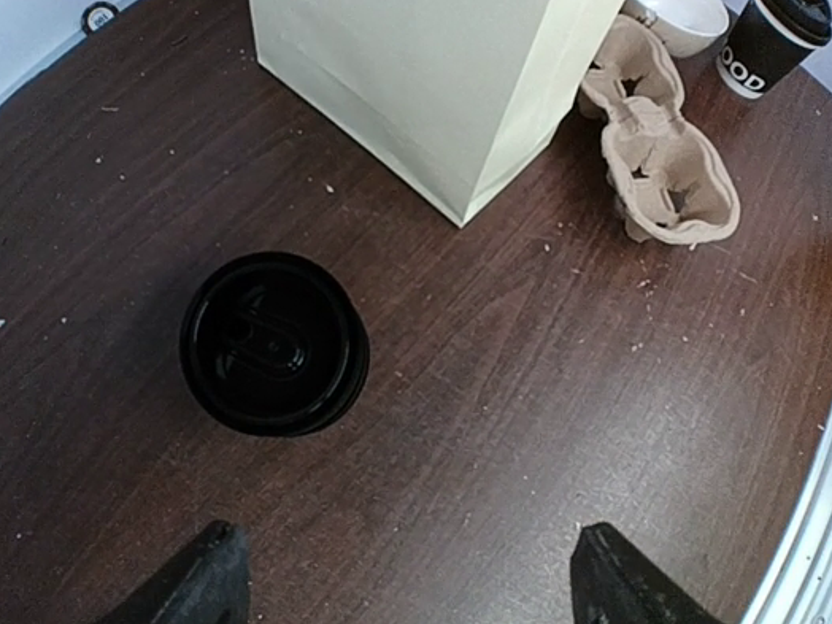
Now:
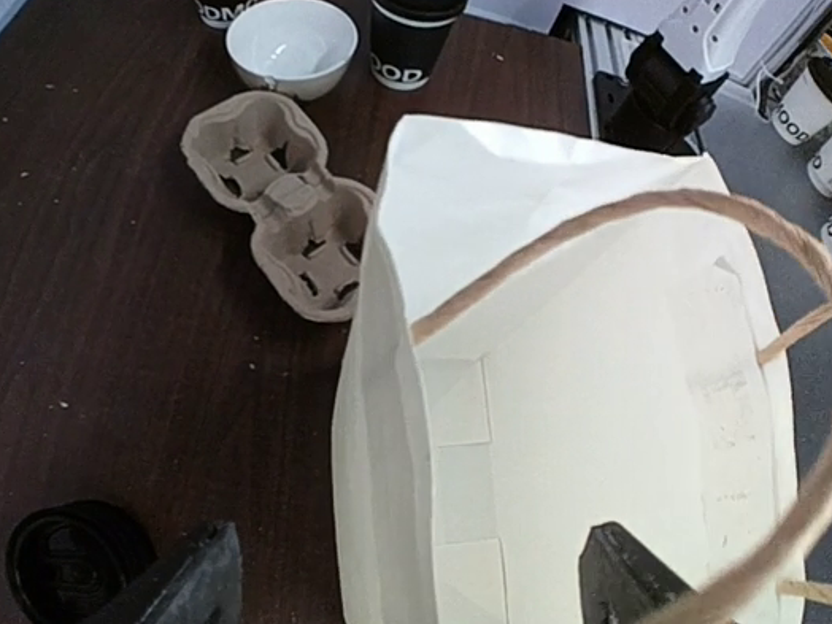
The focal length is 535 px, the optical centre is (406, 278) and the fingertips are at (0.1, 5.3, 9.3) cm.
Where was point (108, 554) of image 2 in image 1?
[337, 321]
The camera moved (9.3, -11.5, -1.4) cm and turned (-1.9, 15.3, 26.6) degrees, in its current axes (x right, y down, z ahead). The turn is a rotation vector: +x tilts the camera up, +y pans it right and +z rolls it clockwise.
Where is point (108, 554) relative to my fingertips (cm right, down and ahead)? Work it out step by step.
Same point in image 1: (337, 321)
Lens distortion: too large to triangulate
Depth ≈ 24.9 cm
Right of the camera ≈ -17.3 cm
Down from the camera ≈ 16.0 cm
Offset = (right, down, depth) - fingertips = (-17.3, 16.0, 24.9) - (0.1, 5.3, 9.3) = (-17.4, 10.7, 15.6) cm
Would closing now pinch that exact spot? no
